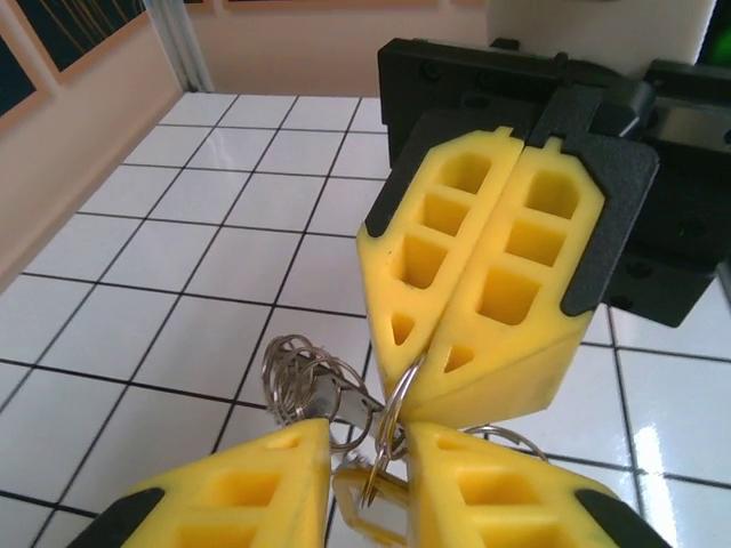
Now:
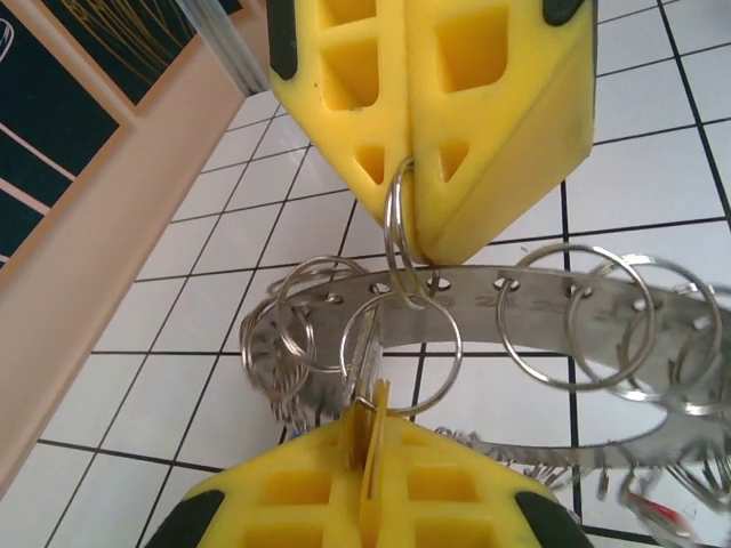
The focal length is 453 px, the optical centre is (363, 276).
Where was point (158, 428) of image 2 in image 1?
[39, 461]
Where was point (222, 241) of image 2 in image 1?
[142, 252]
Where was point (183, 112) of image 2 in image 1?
[113, 91]
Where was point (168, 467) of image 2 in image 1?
[49, 511]
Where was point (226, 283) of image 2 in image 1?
[142, 304]
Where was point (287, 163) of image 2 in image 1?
[226, 184]
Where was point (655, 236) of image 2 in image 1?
hidden
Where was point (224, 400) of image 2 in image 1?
[129, 439]
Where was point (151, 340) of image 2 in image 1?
[39, 352]
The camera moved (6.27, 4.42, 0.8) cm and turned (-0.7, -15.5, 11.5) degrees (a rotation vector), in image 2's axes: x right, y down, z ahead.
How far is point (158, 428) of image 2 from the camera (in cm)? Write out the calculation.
Match in image 1: (39, 461)
Lens distortion: small
Corrected for the turn = (39, 461) rotated by (0.7, 15.5, -11.5) degrees = (233, 474)
Parallax in x = 233 - 158 = 75 px
Pixels from centre = 233 - 363 = -130 px
Depth = (focal length * move right - pixels from centre * move ahead) / parallax = (453 * 6.27 - (-130) * 0.8) / 75 = (2840.31 - (-104)) / 75 = 2944.31 / 75 = 39.3 cm
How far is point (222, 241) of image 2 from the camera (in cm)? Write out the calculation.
Match in image 1: (142, 252)
Lens distortion: small
Corrected for the turn = (142, 252) rotated by (0.7, 15.5, -11.5) degrees = (277, 278)
Parallax in x = 277 - 222 = 55 px
Pixels from centre = 277 - 363 = -86 px
Depth = (focal length * move right - pixels from centre * move ahead) / parallax = (453 * 6.27 - (-86) * 0.8) / 55 = (2840.31 - (-68.8)) / 55 = 2909.11 / 55 = 52.9 cm
